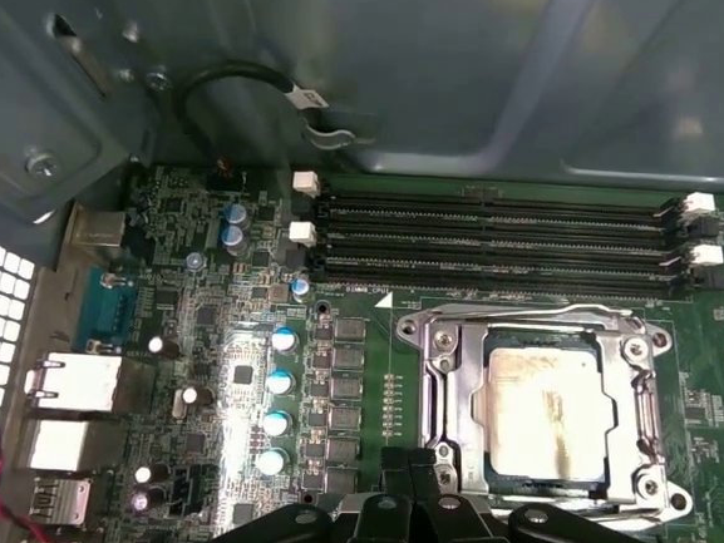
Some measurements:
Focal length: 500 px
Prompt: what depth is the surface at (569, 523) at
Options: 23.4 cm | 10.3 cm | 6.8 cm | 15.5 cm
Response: 10.3 cm

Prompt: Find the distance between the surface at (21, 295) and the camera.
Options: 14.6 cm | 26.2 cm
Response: 14.6 cm

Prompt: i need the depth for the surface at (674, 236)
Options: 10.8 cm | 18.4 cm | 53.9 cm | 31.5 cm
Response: 18.4 cm

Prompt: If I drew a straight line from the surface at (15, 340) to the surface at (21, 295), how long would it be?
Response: 1.3 cm

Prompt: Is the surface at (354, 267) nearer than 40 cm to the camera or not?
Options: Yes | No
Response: Yes

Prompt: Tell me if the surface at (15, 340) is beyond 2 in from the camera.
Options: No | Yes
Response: Yes

